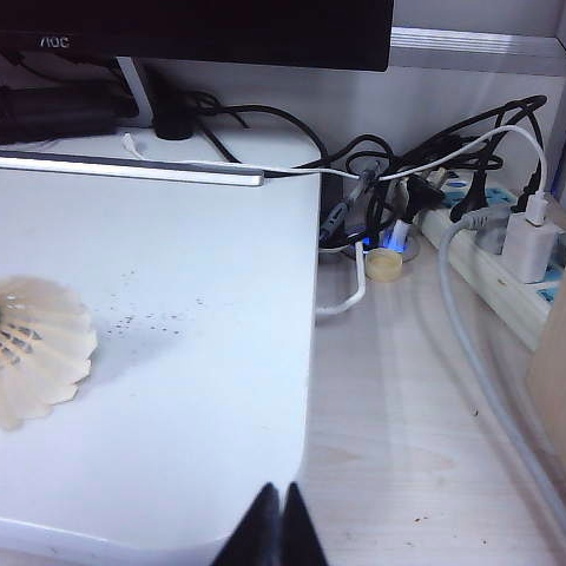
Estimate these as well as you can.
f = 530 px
The image puts the badminton ball at pixel (x=25, y=341) at a depth of 9.3 inches.
To center on the badminton ball at pixel (x=25, y=341), the arm must translate left.
